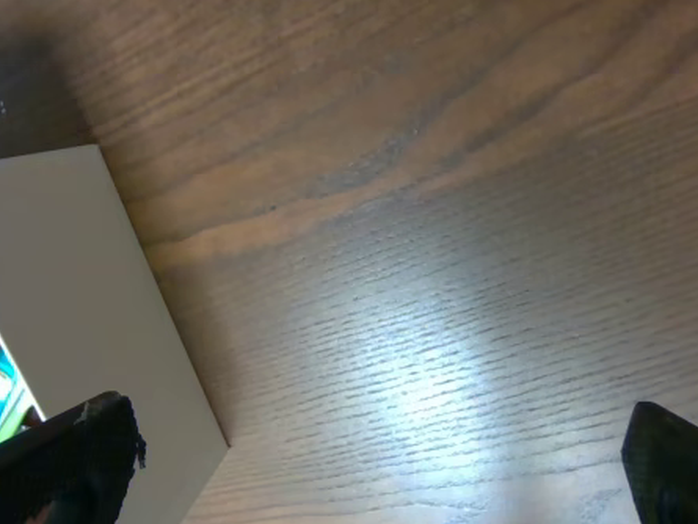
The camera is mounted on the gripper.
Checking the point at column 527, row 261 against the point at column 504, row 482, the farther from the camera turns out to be the point at column 504, row 482.
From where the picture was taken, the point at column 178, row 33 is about 23.5 centimeters away.
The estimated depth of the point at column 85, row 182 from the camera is 24.9 centimeters.
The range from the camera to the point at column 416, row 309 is 25.2 centimeters.
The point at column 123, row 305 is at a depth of 25.5 centimeters.
